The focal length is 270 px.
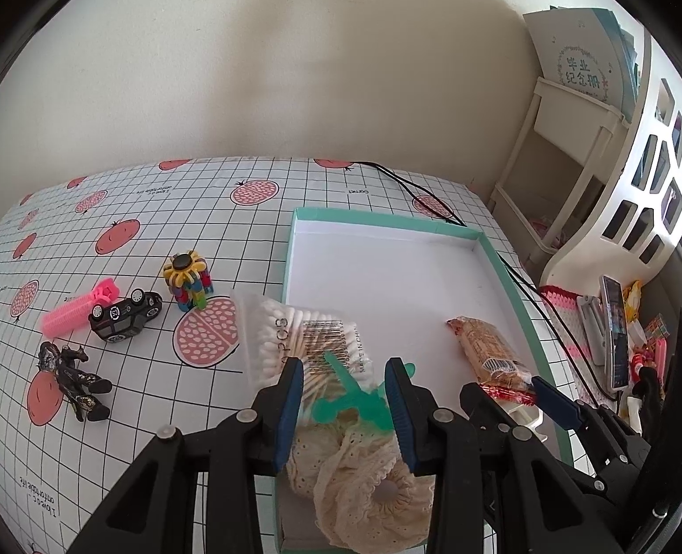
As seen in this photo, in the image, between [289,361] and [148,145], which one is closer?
[289,361]

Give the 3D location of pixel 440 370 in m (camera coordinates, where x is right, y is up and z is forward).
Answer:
(0.082, -0.076, 0.203)

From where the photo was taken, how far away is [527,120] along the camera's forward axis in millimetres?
379

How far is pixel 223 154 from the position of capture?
462mm

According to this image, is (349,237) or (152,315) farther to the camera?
(349,237)

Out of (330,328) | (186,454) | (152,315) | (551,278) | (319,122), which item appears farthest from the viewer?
(319,122)

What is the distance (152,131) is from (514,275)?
0.689m

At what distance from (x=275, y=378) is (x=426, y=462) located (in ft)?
0.305

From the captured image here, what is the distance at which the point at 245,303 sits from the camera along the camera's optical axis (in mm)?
158

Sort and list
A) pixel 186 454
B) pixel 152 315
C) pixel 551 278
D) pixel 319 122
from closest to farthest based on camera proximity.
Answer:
1. pixel 186 454
2. pixel 152 315
3. pixel 551 278
4. pixel 319 122

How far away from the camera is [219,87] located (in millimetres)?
367

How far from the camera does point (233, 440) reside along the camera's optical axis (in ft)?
0.196

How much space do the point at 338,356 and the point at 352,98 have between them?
44.5cm

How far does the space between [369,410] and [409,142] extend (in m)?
0.484

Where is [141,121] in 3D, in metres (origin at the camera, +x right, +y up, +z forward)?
(-0.405, 0.328, 0.373)

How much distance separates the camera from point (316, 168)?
413mm

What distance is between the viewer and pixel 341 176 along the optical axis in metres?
0.404

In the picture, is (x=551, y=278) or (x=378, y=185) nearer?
(x=551, y=278)

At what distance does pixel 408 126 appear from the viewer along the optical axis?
17.51 inches

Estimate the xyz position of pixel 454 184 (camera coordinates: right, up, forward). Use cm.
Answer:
(21.5, 17.9, 46.5)

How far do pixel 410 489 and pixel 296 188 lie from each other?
1.185 ft

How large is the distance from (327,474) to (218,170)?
43.0cm

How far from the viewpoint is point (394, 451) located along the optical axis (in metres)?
0.113
